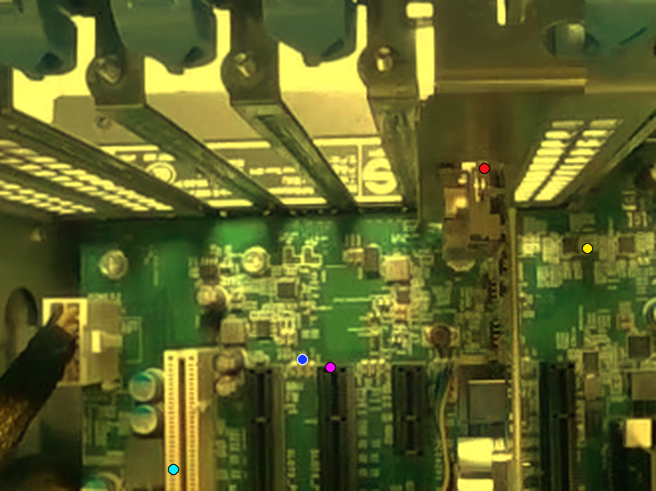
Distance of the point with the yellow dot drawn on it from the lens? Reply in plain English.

0.215 m, roughly.

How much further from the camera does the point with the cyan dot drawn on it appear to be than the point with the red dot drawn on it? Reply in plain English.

It's 0.053 m deeper.

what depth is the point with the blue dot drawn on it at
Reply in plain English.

About 0.224 m.

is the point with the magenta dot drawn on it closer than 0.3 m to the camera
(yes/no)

Yes

